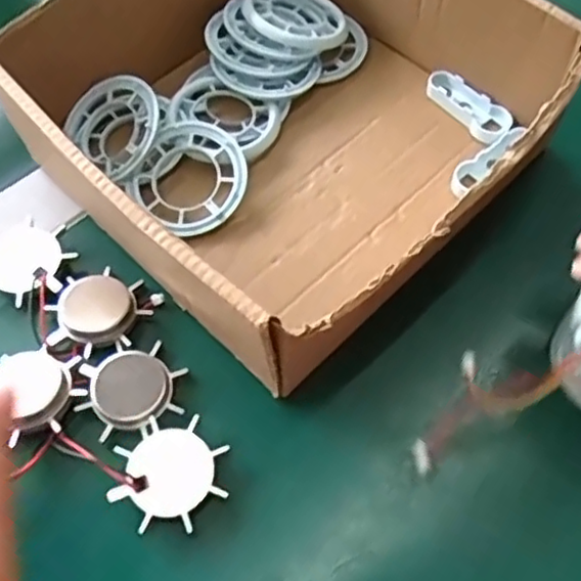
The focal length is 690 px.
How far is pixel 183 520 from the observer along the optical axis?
255 millimetres

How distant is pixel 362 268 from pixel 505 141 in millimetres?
102

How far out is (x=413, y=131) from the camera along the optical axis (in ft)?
1.162

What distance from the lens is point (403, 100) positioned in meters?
0.363

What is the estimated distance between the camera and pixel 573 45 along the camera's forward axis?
0.288 meters

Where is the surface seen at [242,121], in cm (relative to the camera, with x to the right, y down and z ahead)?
(-2.4, -8.7, 35.1)

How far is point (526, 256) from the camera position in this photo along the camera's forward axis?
33.5 centimetres

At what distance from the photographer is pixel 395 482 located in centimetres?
27.3

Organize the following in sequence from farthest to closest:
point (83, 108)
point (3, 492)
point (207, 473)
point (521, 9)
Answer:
point (83, 108), point (521, 9), point (207, 473), point (3, 492)

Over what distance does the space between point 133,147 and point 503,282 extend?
188 mm

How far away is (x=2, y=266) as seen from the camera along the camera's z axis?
0.308m

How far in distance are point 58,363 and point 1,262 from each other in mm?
59

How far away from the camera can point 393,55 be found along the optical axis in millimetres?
376

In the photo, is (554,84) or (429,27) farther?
(429,27)

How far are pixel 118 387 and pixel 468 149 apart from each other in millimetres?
206

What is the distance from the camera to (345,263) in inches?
12.33

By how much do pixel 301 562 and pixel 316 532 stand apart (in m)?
0.012

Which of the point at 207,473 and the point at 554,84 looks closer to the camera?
the point at 207,473

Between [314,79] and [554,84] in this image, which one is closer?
[554,84]

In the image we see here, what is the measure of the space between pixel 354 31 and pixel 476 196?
175 millimetres

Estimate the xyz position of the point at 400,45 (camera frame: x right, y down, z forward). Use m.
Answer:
(0.060, -0.134, 0.372)

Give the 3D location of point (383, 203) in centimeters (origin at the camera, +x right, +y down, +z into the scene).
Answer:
(4.5, -4.2, 33.1)

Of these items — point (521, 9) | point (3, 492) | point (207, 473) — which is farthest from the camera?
point (521, 9)
